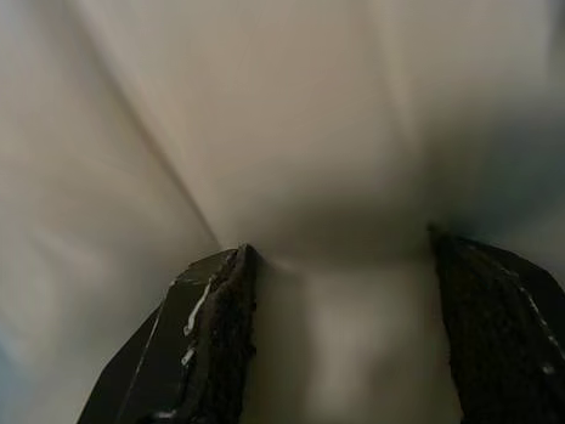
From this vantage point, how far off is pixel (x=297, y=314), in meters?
0.101 meters

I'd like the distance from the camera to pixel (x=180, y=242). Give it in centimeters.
10.4 centimeters

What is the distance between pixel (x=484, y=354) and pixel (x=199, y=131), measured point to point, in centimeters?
6.2 centimeters

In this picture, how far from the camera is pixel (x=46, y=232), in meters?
0.103 meters

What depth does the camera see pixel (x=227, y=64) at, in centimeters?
8.3 centimeters

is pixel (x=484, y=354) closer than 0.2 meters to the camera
yes

